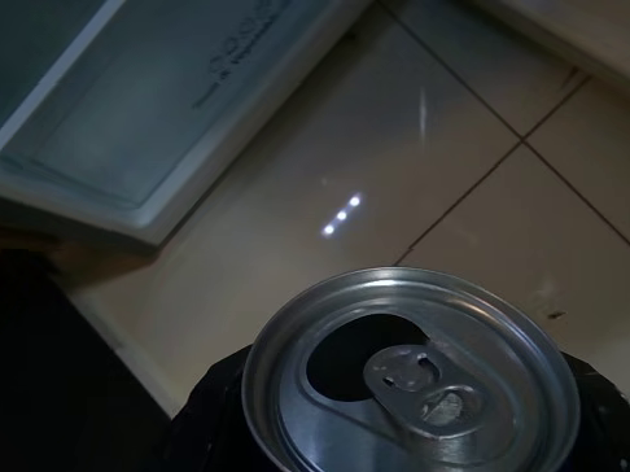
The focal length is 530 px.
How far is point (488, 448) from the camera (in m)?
0.070
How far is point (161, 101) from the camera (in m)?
0.529
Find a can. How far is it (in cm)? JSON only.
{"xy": [410, 407], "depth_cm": 7.3}
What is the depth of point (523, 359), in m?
0.082
